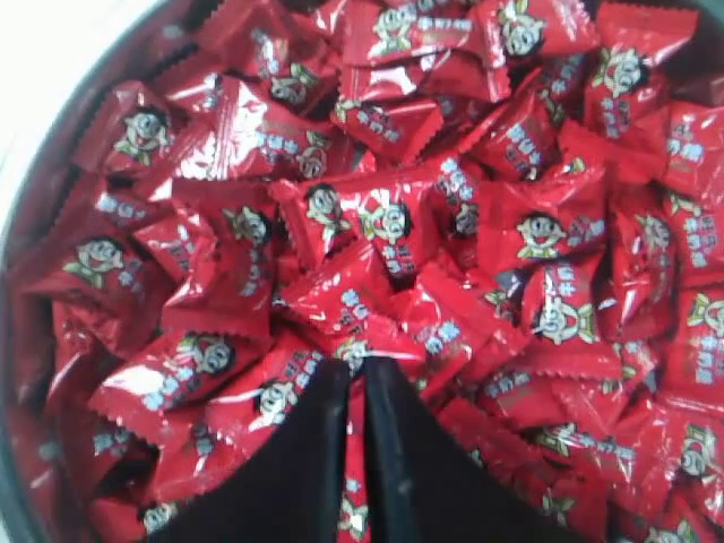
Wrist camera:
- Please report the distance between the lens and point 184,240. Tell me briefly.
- The camera is 6.2 inches from point 184,240.
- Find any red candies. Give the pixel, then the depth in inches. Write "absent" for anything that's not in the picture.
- 386,216, 6.0 inches
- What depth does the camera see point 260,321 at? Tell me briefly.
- Depth: 6.2 inches.
